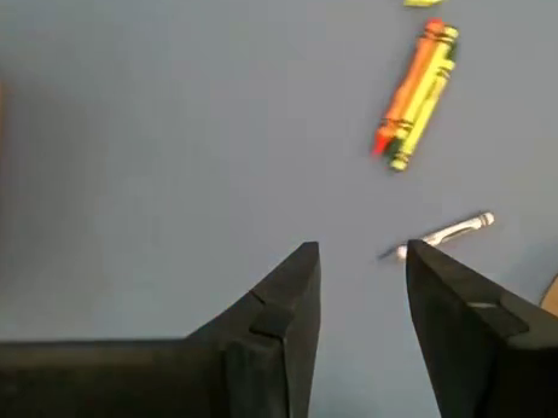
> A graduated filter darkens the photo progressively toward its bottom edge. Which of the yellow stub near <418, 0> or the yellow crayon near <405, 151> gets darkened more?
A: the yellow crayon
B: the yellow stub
A
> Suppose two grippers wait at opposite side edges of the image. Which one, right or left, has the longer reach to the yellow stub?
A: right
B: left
B
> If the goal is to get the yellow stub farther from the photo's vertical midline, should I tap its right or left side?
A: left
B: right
A
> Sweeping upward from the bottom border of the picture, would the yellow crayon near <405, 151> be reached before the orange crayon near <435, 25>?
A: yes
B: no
A
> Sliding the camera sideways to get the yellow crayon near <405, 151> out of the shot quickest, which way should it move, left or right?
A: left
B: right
A
